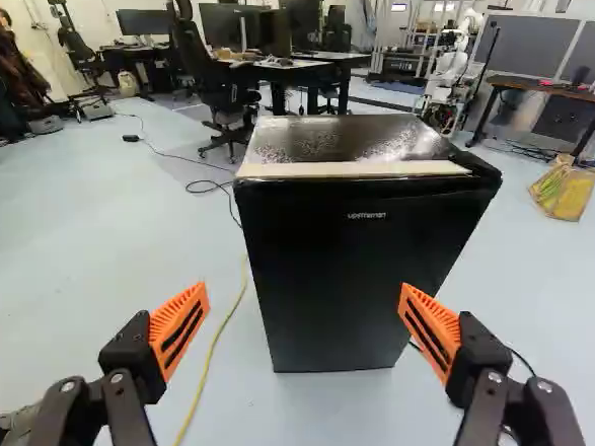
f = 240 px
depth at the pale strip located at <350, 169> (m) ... 0.45
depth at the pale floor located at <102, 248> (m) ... 1.50
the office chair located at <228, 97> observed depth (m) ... 2.13
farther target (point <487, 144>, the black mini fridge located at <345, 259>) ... point <487, 144>
